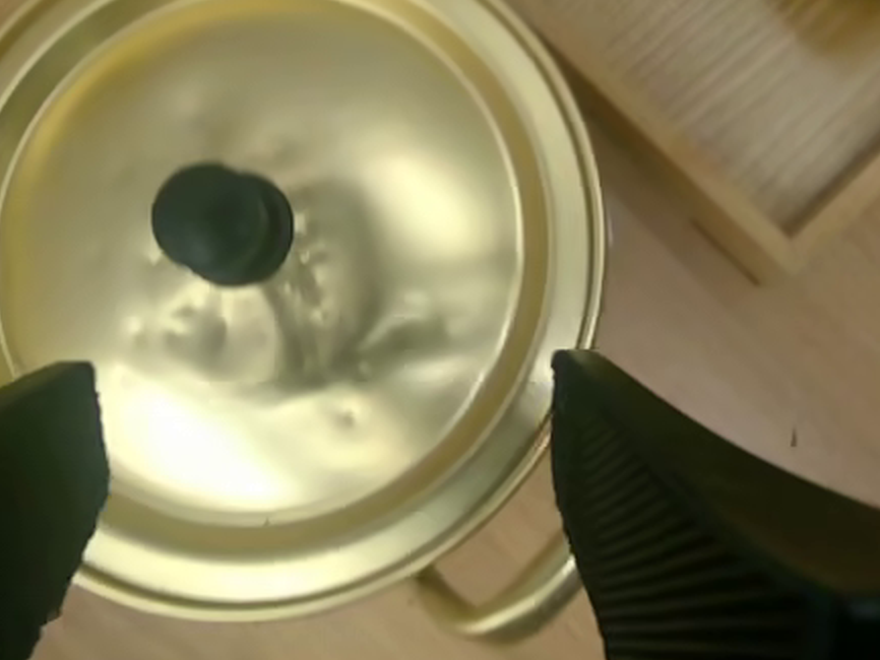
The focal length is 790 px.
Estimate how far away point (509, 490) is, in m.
0.17
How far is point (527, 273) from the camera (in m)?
0.19
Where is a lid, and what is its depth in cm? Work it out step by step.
Pixel: (297, 204)
Opposite edges: (33, 1), (490, 511)
Span in pixels = √((490 - 33)² + (511 - 1)²) = 685 px
True span ≈ 16.6 cm
Distance from the camera = focal length · true span / span in pixels = 790 · 16.6 / 685 = 19.1 cm
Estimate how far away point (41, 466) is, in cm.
10.2
